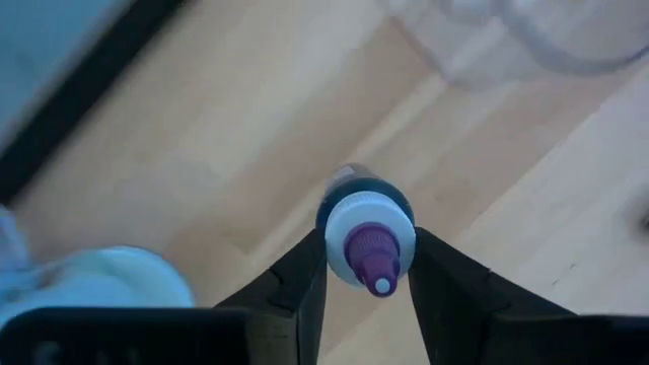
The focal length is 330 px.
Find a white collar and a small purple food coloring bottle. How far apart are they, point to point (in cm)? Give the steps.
White collar: at (337, 225), depth: about 9.5 cm
Small purple food coloring bottle: at (369, 243), depth: about 8.9 cm
Offset across the image: about 1.0 cm
Depth offset = 9.5 - 8.9 = 0.6 cm
Distance = sqrt(offset across the image^2 + depth offset^2) = sqrt(1.0^2 + 0.6^2) = 1.2 cm
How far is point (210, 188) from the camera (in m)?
0.232
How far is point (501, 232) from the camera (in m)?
0.233
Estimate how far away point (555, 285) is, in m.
0.236
